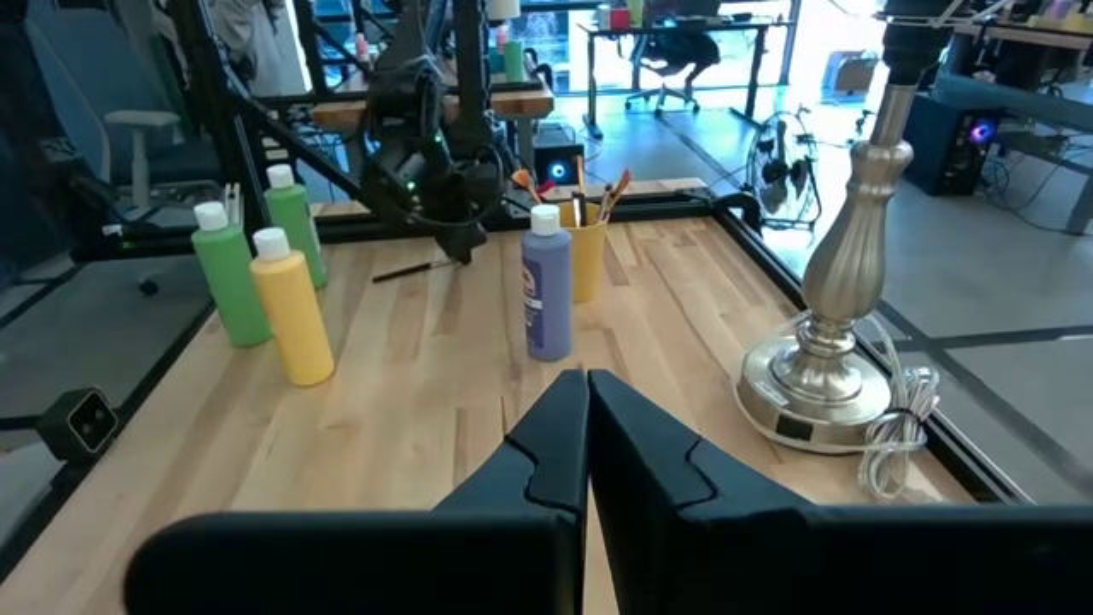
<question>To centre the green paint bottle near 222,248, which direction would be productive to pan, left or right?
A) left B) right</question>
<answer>A</answer>
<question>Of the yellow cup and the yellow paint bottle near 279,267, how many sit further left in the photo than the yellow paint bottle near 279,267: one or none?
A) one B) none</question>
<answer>B</answer>
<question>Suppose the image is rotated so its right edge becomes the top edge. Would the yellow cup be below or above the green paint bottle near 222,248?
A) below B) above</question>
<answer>B</answer>
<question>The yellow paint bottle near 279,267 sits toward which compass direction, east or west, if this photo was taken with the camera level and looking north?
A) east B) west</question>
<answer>B</answer>
